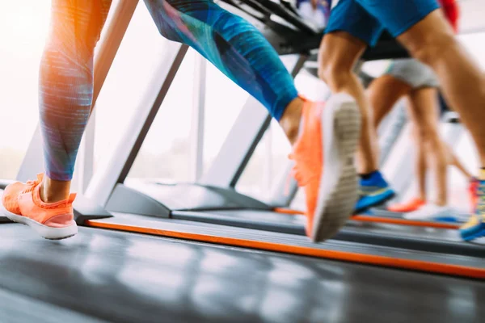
**Question:** would the blue running shoe at column 373, row 192 be more than 0.2 m across
Answer in JSON.
**Answer:** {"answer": false}

**Question:** What's the distance to the orange running shoe at column 336, row 158 from the camera position in meters? Answer in JSON.
**Answer:** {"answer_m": 1.03}

**Question:** How long would the orange running shoe at column 336, row 158 be if I held it up to a ruler in meters? Answer in JSON.
**Answer:** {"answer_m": 0.24}

**Question:** Set the gripper width for the orange running shoe at column 336, row 158: how wide is it in meters? Answer in JSON.
**Answer:** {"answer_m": 0.11}

